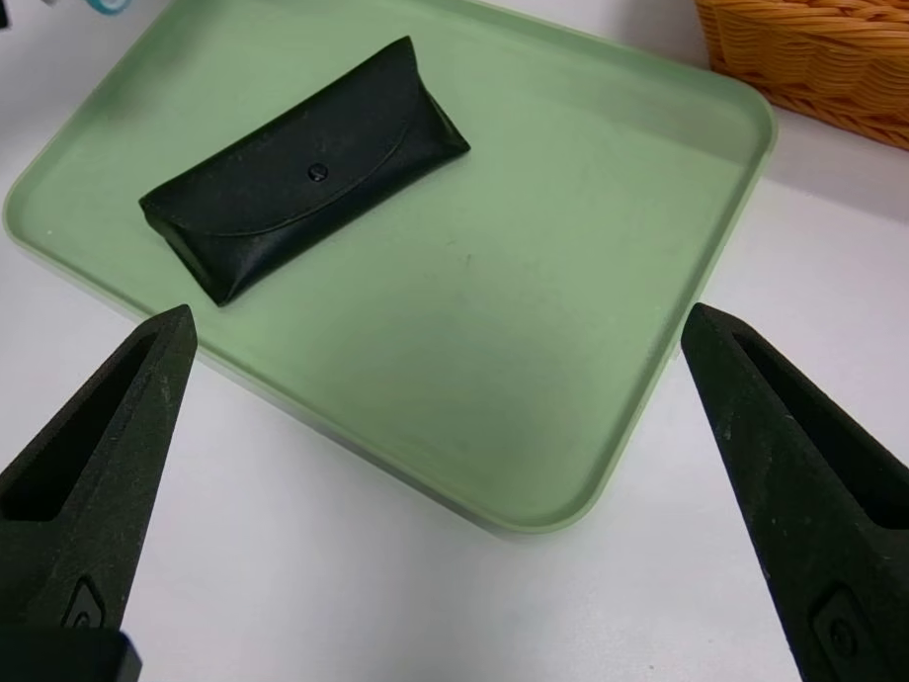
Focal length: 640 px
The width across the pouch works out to 67 millimeters.
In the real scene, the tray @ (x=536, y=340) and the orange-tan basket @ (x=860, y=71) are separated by 188 millimeters, point to point.
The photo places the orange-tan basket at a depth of 288 millimeters.
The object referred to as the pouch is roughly 163 millimeters long.
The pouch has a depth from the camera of 332 millimeters.
